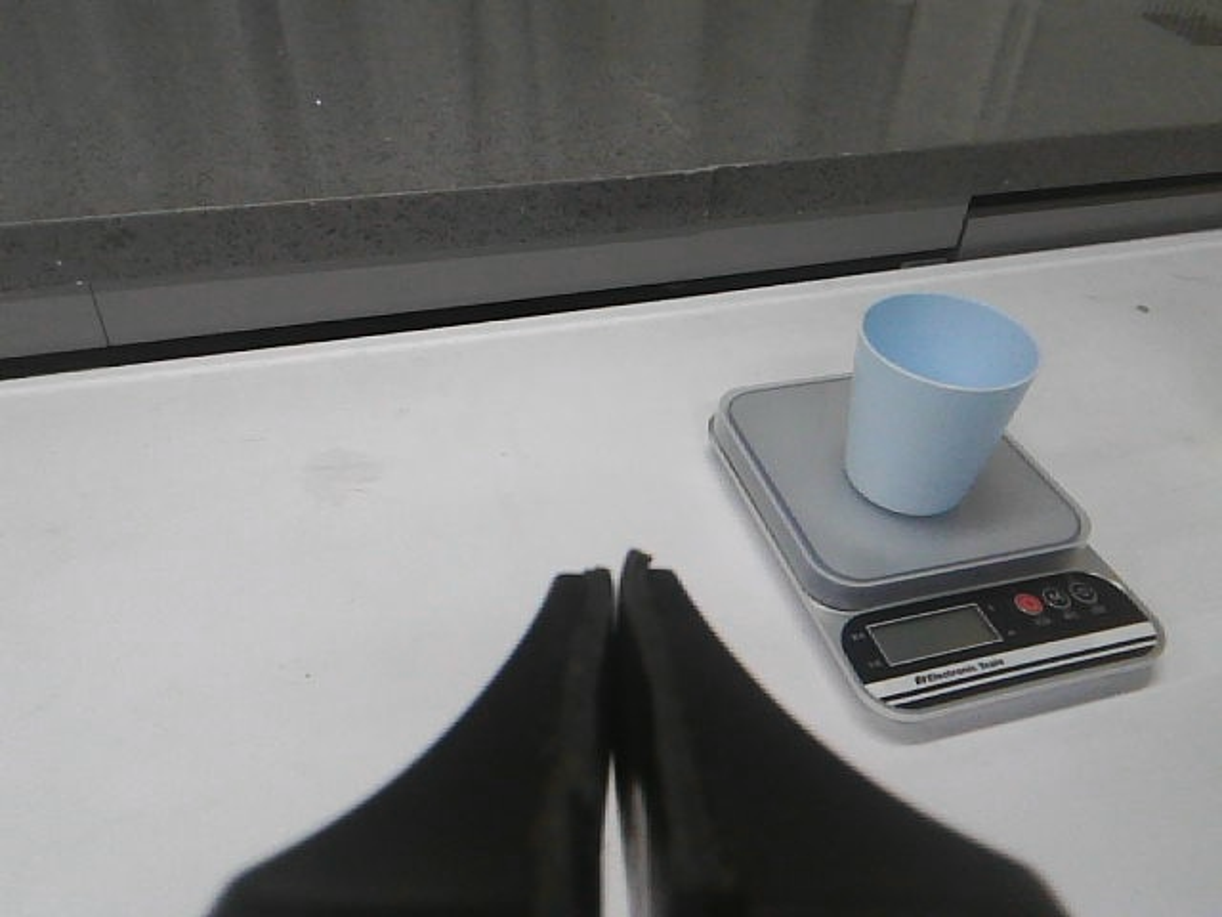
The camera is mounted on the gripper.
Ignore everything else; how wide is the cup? ~6.7 cm.
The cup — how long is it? ~10.2 cm.
